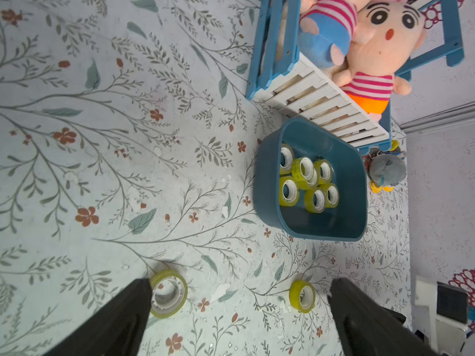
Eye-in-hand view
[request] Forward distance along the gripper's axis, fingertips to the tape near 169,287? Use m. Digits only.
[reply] 0.092
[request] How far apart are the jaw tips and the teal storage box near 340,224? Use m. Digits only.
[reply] 0.379
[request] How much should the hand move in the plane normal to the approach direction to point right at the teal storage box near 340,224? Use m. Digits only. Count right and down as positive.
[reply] 0.197, 0.184
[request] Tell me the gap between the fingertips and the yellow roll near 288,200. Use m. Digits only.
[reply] 0.260
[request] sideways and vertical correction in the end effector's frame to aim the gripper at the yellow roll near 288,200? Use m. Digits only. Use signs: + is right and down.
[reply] 0.073, 0.103
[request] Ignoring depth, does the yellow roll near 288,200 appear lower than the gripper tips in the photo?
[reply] no
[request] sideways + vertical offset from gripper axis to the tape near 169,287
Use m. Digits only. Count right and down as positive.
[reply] -0.090, 0.127
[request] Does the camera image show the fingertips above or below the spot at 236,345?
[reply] above
